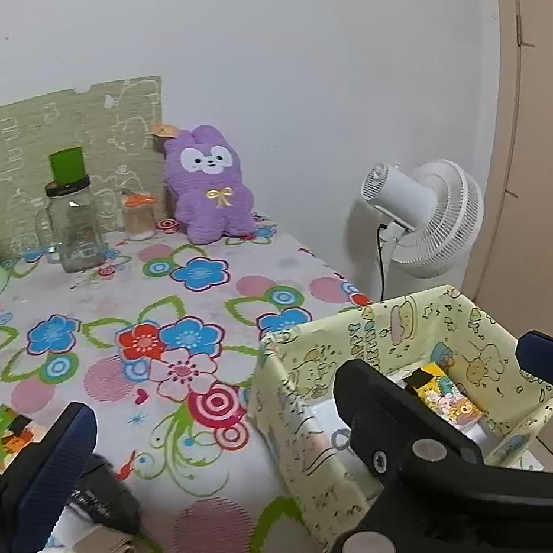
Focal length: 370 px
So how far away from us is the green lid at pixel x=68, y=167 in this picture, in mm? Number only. 465
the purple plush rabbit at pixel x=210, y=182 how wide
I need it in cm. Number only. 13.9
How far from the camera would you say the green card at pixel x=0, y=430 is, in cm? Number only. 26.5
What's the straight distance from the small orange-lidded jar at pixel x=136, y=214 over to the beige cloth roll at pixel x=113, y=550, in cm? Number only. 52.7
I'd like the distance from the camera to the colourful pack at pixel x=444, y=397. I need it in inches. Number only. 10.6
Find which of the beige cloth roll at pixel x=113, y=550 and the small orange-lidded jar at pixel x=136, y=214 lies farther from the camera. small orange-lidded jar
